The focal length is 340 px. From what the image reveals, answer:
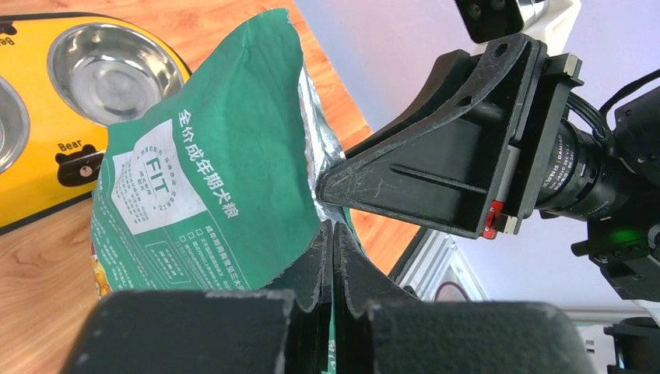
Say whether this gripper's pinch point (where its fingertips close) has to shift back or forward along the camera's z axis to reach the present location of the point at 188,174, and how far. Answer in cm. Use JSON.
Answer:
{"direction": "forward", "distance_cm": 3.1}

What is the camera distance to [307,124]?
136 millimetres

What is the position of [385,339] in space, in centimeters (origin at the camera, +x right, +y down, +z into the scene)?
(0.5, 1.4, 3.2)

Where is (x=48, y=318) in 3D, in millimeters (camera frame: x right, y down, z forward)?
(-293, 131, 339)

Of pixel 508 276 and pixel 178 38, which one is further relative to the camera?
pixel 508 276

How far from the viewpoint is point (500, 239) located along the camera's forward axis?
76.2 cm

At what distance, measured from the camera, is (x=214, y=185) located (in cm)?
17.7

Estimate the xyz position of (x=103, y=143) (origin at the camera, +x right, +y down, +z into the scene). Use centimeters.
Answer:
(-25.6, -5.1, 36.8)

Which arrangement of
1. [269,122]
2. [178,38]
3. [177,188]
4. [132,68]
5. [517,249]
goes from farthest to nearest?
[517,249]
[178,38]
[132,68]
[177,188]
[269,122]

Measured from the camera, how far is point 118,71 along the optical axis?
0.430 metres

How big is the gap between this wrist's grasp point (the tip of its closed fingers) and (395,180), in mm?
39

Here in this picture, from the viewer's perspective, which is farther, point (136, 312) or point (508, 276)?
point (508, 276)

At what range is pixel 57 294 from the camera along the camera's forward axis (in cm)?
34.8

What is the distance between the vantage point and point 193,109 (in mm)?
169

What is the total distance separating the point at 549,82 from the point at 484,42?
0.067 meters

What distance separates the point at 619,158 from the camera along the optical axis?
0.647ft

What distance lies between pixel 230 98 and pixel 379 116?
631mm

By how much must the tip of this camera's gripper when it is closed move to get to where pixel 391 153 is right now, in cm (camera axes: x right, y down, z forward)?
(2.8, -3.5, 0.9)

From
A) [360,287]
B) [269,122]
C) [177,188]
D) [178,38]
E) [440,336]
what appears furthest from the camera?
[178,38]

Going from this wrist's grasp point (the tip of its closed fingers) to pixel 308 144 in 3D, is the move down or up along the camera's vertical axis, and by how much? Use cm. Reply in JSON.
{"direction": "up", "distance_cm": 3.7}

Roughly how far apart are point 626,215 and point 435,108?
15.0cm

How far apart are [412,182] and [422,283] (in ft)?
2.026

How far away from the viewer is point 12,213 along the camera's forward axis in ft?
1.075

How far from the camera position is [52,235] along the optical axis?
0.356 metres

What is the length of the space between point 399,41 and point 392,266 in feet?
1.455

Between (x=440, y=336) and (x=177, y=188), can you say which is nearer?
(x=440, y=336)

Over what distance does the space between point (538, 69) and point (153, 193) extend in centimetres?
21.5
